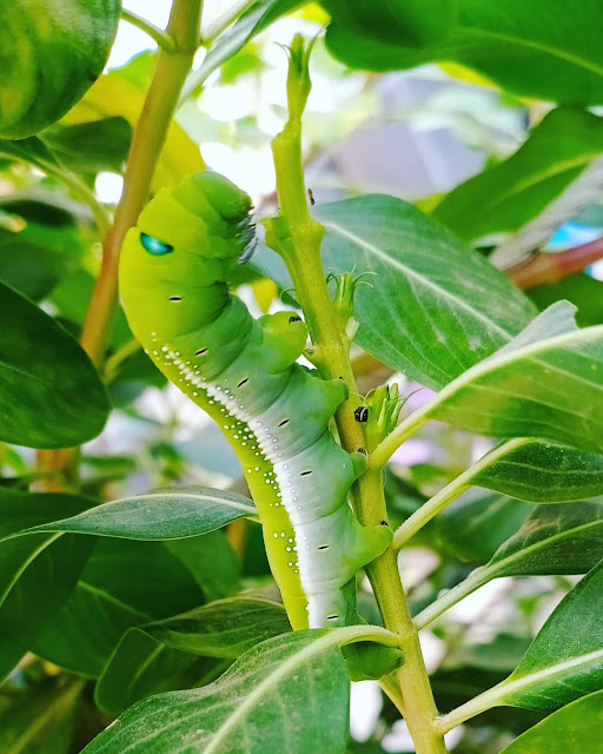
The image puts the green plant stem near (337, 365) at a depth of 14.4 cm.
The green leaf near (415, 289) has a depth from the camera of 15.7 cm.
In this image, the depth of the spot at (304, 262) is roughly 14.1 cm.
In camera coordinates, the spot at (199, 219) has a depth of 15.0 cm.
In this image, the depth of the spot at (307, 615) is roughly 15.5 cm.
